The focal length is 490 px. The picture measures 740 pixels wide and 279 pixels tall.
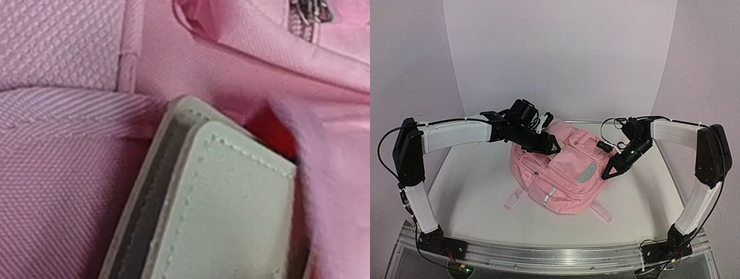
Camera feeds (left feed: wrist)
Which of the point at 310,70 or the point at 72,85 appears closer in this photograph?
the point at 72,85

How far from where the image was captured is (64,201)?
0.104m

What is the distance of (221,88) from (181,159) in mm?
40

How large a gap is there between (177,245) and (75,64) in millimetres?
47

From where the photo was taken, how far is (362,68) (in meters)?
0.154

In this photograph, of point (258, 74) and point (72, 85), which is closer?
point (72, 85)

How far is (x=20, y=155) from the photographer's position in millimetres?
100

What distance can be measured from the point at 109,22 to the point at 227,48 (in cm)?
3.9

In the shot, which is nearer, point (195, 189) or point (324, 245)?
point (195, 189)

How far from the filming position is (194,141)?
100mm

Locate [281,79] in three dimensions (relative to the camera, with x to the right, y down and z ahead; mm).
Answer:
(29, -18, 143)

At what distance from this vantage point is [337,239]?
12.8 cm

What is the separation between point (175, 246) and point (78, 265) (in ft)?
0.077

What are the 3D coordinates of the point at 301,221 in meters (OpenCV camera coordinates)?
(0.030, 0.021, 0.121)

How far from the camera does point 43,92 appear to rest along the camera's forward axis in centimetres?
10.3

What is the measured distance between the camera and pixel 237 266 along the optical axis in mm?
109

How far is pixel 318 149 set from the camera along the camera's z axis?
0.128 metres

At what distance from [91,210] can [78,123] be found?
0.064ft

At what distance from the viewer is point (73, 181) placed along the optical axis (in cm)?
10.5

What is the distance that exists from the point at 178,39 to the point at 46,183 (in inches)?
2.14

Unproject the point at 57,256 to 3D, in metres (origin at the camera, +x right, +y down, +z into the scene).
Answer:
(-0.028, 0.026, 0.103)
